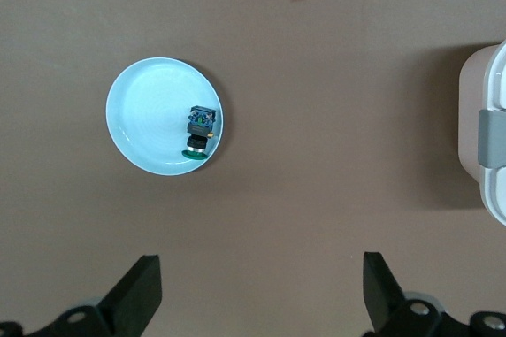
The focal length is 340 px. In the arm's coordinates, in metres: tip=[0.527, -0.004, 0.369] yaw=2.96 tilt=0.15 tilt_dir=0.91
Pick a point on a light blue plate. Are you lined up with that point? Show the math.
Light blue plate: at (152, 97)
Going straight down, the gripper lands at: (296, 116)
Offset right in the image ≈ -0.226 m
Offset up in the image ≈ 0.033 m
Image right, in the arm's axes = (cos(yaw), sin(yaw)) = (cos(2.96), sin(2.96)) = (-0.984, 0.181)
Image up, in the arm's axes = (-sin(yaw), cos(yaw)) = (-0.181, -0.984)
Move = offset right * image right + offset up * image up = -0.226 * (-0.984, 0.181) + 0.033 * (-0.181, -0.984) = (0.216, -0.073) m
Goal = tip + move = (0.527, -0.004) + (0.216, -0.073) = (0.743, -0.077) m
Length of the move = sqrt(0.216^2 + (-0.073)^2) = 0.228 m
Lined up (within 0.02 m)? 0.228 >= 0.02, so no
